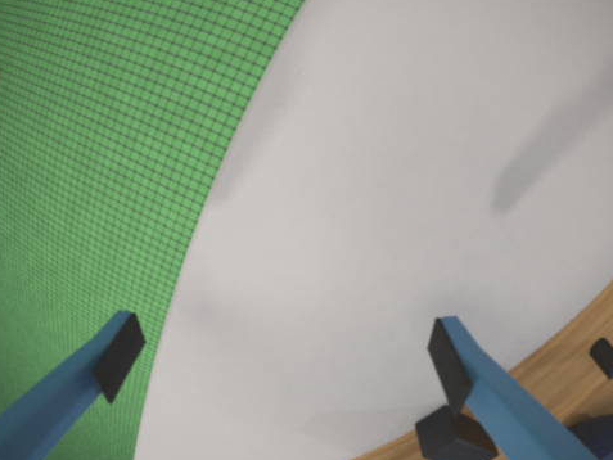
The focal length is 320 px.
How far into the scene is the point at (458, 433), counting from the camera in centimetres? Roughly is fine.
14 centimeters.
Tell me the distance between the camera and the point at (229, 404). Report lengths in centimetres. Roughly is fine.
16 centimeters.
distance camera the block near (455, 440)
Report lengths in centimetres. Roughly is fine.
13 centimeters.
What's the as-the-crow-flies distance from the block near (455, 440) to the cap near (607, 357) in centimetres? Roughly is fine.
12 centimeters.
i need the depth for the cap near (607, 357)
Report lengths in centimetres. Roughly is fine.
13 centimeters.
